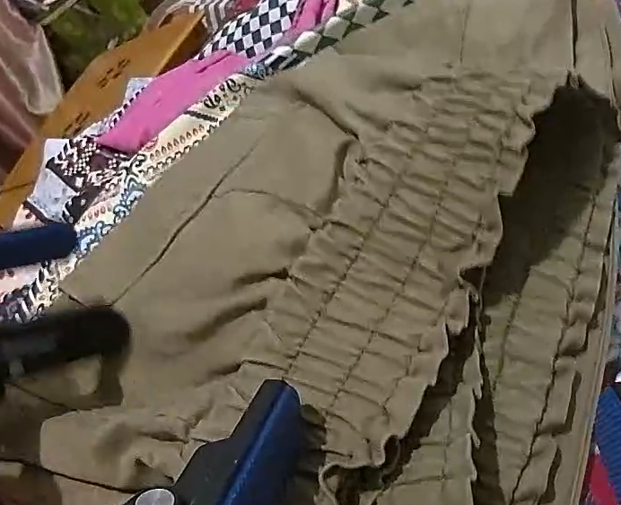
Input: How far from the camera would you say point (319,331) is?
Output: around 13.9cm
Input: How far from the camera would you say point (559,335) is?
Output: around 13.8cm
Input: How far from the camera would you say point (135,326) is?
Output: around 17.0cm
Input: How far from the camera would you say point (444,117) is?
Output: around 16.6cm
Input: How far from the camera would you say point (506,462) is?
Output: around 11.8cm
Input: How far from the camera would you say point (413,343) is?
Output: around 13.1cm
